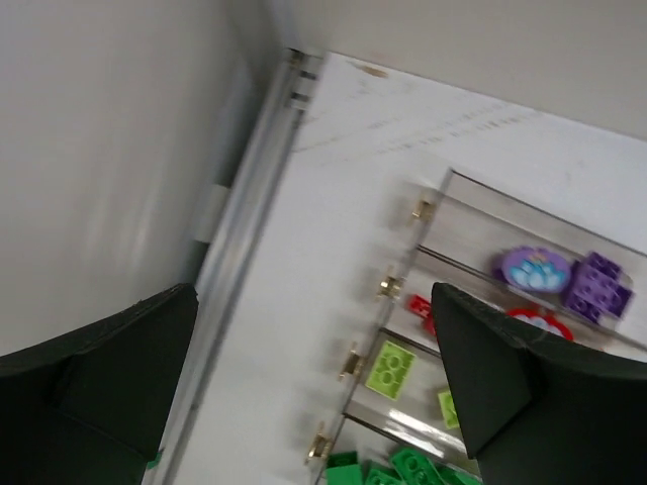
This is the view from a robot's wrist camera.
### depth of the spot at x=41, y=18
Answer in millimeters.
202 millimeters

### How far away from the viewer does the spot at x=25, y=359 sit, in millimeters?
80 millimeters

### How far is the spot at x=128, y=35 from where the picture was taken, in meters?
0.268 meters

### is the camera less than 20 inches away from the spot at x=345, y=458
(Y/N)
Y

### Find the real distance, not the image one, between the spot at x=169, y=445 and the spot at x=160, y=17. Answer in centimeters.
38.9 centimeters

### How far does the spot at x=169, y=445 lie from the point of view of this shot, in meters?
0.397 meters

